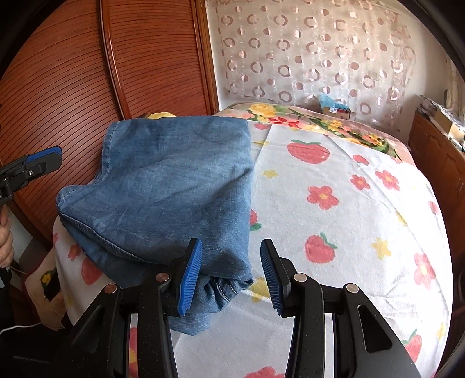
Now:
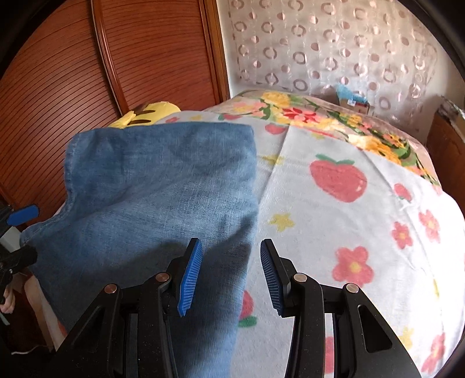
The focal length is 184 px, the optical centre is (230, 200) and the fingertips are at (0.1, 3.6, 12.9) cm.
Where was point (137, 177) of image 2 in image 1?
[169, 150]
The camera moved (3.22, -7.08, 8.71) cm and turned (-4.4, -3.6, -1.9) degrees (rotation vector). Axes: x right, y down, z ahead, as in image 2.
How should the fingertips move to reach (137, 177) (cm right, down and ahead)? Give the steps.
Match in image 1: (169, 150)
Lens distortion: too large to triangulate
Estimated depth ≈ 18.0 cm
Right of the camera ≈ -10.1 cm
Down from the camera ≈ -2.5 cm
From the fingertips = (right, down, depth) - fingertips = (-10.1, -2.5, 18.0) - (0.1, 3.6, 12.9) = (-10.2, -6.1, 5.1) cm
Between the fingers? no
